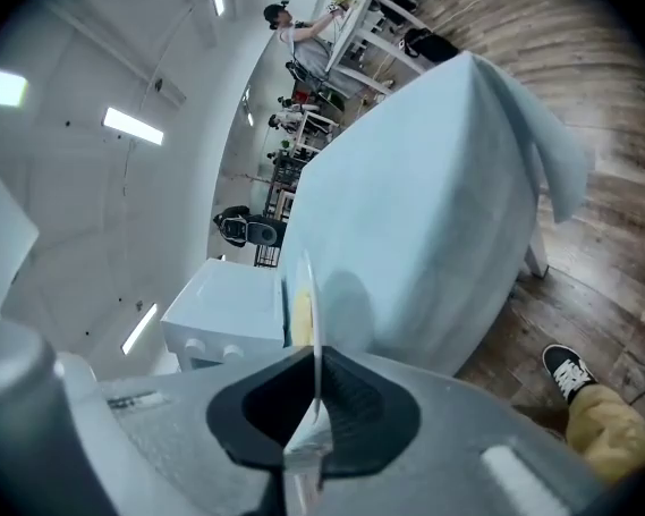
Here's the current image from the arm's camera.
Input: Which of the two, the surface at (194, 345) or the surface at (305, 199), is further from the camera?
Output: surface at (305, 199)
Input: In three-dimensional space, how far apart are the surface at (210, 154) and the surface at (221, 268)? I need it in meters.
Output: 3.78
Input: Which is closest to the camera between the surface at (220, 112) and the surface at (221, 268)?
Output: surface at (221, 268)
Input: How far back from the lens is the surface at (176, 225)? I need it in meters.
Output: 3.06
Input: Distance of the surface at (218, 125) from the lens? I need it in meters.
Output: 2.67
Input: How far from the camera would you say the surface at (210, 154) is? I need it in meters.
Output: 2.84
